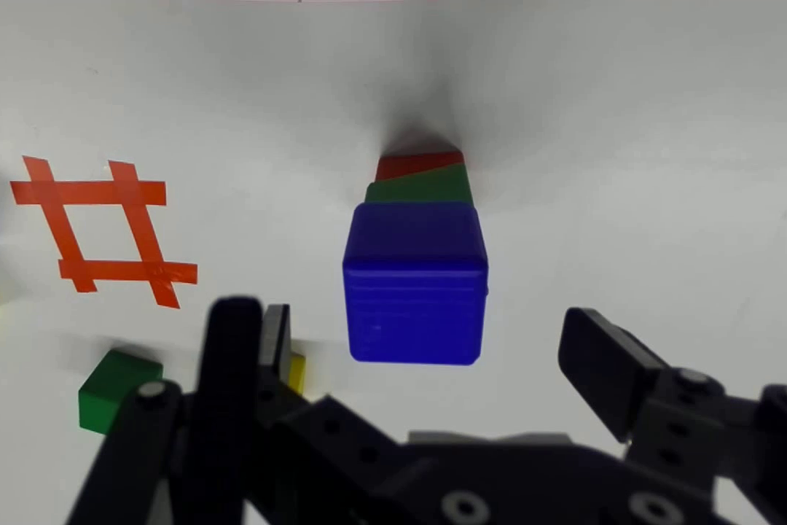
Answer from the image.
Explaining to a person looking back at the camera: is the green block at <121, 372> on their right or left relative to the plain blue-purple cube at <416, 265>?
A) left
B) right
B
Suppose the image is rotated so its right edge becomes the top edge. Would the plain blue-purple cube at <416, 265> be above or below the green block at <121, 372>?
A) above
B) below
A
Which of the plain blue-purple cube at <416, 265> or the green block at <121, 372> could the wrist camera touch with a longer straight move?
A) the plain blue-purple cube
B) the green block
B
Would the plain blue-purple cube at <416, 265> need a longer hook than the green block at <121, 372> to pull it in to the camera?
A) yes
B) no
B
